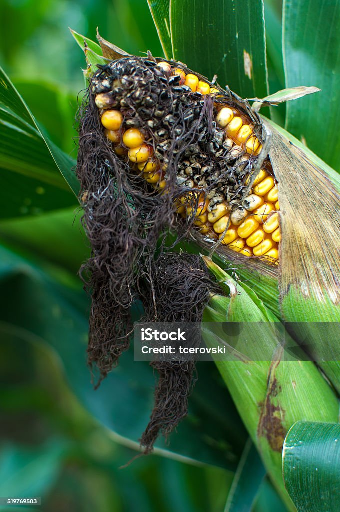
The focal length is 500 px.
the corn cob z distance from camera - 0.223 m
the surface at (309, 184) observed depth - 0.222 m
the corn cob @ (209, 206) ↔ the surface at (96, 103) distance - 0.066 m
